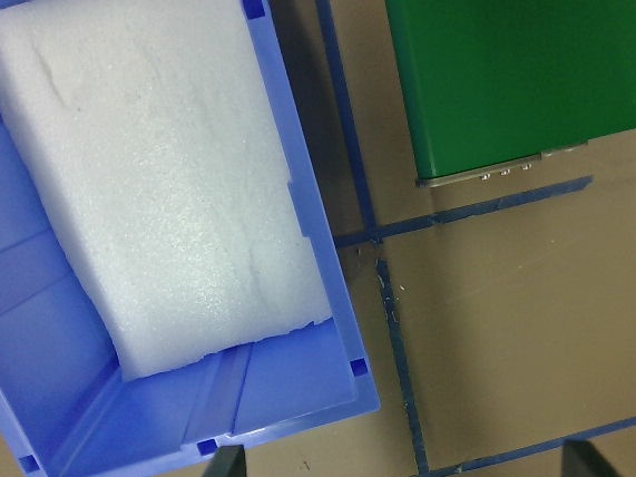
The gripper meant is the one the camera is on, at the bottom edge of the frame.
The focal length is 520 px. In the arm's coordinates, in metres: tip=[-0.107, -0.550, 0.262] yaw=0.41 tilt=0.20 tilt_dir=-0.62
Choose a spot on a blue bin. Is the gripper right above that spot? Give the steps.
Blue bin: pixel (85, 431)
Spot straight below the gripper: (358, 313)
Error right in the image ≈ -0.171 m
Error up in the image ≈ -0.086 m
Image right, in the arm's axes = (cos(yaw), sin(yaw)) = (cos(0.41), sin(0.41)) = (0.917, 0.399)
Image up, in the arm's axes = (-sin(yaw), cos(yaw)) = (-0.399, 0.917)
Move = error right × image right + error up × image up = -0.171 × (0.917, 0.399) + (-0.086) × (-0.399, 0.917) = (-0.122, -0.147) m
Goal = tip + move = (-0.107, -0.550) + (-0.122, -0.147) = (-0.229, -0.697) m
Length of the move = √((-0.122)² + (-0.147)²) = 0.191 m
Lined up (within 0.02 m)? 0.191 ≥ 0.02, so no
